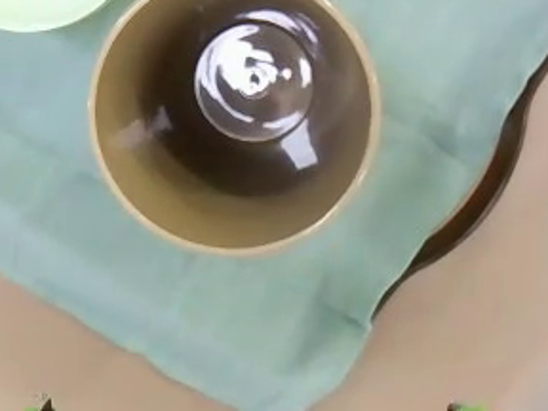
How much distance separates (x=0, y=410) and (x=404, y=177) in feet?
0.954

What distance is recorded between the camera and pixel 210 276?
37.5 centimetres

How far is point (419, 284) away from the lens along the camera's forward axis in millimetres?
382

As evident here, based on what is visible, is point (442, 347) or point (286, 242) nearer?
point (286, 242)

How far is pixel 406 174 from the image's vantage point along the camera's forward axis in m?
0.358

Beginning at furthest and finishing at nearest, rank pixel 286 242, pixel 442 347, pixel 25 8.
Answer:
pixel 442 347
pixel 25 8
pixel 286 242

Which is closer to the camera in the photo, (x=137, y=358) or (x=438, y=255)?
(x=438, y=255)

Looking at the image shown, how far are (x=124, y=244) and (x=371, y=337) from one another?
0.150 meters

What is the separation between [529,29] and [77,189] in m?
0.254

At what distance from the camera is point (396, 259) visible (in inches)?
14.13

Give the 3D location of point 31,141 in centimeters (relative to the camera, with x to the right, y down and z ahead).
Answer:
(-13.2, -3.5, 36.1)

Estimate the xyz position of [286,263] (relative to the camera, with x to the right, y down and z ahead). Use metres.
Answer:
(0.007, 0.032, 0.375)

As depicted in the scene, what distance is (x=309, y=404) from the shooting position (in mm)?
397

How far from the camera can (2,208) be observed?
1.214 feet

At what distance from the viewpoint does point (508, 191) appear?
14.50 inches

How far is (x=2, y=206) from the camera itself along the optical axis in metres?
0.370

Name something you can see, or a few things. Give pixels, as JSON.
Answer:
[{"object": "taupe cup", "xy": [234, 107]}]

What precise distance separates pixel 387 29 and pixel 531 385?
0.755 ft
